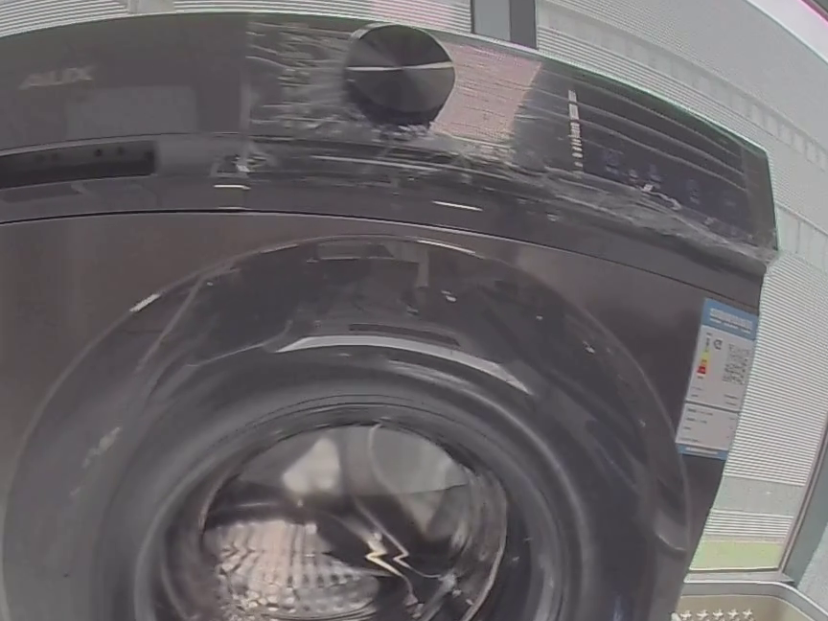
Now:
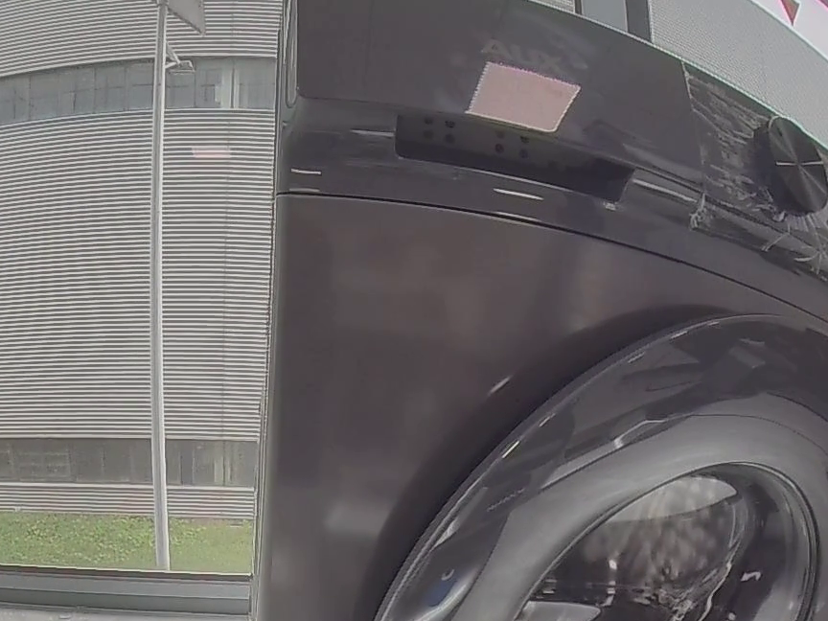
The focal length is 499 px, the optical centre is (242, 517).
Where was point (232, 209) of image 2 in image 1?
hidden
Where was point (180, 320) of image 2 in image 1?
hidden
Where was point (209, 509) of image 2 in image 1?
hidden
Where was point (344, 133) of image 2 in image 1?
out of view
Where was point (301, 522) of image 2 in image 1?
out of view
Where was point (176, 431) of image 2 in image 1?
hidden
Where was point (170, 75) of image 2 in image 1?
hidden
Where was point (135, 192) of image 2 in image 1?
hidden
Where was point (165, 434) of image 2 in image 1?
hidden
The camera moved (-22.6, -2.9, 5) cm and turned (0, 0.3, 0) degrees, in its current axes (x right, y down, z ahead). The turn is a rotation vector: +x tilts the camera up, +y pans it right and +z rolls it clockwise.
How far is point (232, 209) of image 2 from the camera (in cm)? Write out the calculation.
Same point in image 1: hidden, so can't triangulate
Depth by eye: about 82.4 cm
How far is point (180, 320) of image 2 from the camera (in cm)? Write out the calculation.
Same point in image 1: hidden, so can't triangulate
Depth by eye: about 91.3 cm
